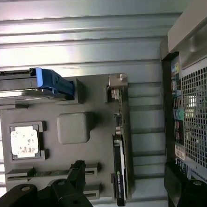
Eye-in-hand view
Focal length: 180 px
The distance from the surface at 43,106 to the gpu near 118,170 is 16.7 cm.
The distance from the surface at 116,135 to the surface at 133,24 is 19.7 cm.
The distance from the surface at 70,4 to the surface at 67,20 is 2.9 cm.
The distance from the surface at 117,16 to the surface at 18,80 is 22.5 cm.
